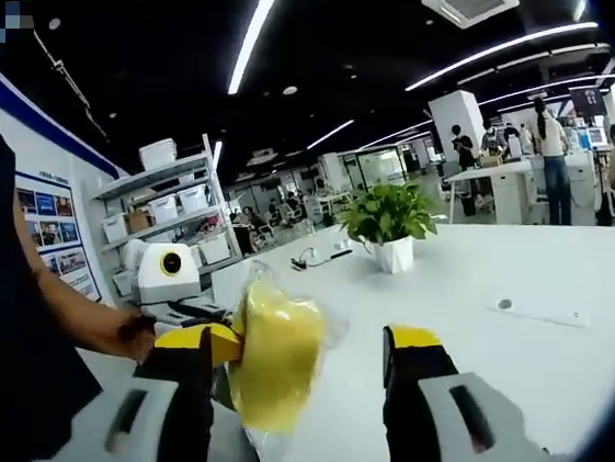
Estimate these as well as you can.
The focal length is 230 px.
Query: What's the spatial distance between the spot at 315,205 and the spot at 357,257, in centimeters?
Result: Looks like 469 cm.
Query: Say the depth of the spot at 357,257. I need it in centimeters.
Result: Its depth is about 111 cm.
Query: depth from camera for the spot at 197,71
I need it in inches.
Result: It's roughly 76 in from the lens.
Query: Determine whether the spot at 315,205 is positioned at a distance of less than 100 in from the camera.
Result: No.
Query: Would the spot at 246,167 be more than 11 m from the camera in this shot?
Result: No.
